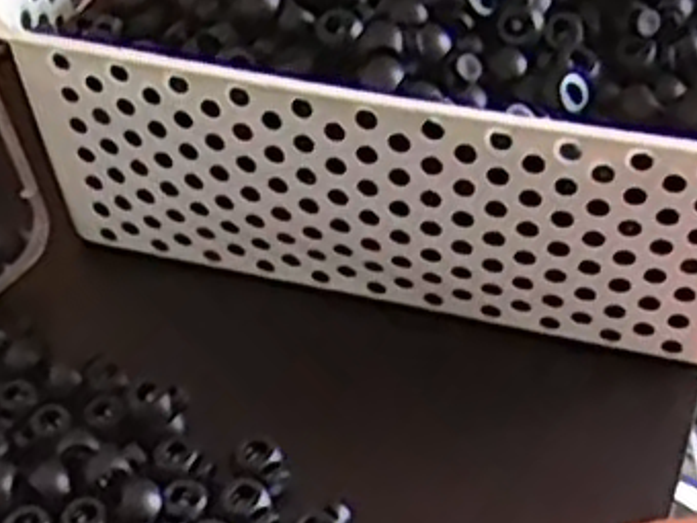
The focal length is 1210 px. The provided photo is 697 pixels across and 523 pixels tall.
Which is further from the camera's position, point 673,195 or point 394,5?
point 394,5

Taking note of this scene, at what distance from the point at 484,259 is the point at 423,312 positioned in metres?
0.05

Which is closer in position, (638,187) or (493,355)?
(638,187)

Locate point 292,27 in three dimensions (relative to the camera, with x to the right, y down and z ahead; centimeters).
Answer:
(-2.0, -8.4, 43.5)

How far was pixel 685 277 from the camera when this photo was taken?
16.45 inches

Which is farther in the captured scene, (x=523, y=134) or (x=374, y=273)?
(x=374, y=273)

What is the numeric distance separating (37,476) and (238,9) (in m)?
0.18

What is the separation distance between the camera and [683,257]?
410mm

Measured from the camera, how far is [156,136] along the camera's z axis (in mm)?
440

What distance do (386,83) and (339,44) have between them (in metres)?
0.03

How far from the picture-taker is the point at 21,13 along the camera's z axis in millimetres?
463

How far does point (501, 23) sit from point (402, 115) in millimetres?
67

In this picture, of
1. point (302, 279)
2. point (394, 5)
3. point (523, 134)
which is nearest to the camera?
point (523, 134)

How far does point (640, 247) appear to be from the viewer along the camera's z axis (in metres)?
0.41

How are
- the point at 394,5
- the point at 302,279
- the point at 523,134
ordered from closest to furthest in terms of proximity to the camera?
the point at 523,134, the point at 394,5, the point at 302,279

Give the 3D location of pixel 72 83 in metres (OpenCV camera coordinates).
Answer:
(-0.099, -0.064, 0.436)

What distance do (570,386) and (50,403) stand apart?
0.19 m

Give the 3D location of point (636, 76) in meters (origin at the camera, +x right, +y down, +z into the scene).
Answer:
(0.104, -0.067, 0.434)

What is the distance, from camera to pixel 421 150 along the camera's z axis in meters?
0.41

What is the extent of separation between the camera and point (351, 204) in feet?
1.42

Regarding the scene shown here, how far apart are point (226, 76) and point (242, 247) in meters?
0.09

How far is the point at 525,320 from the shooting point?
0.46 m

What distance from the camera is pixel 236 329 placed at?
49.1 centimetres
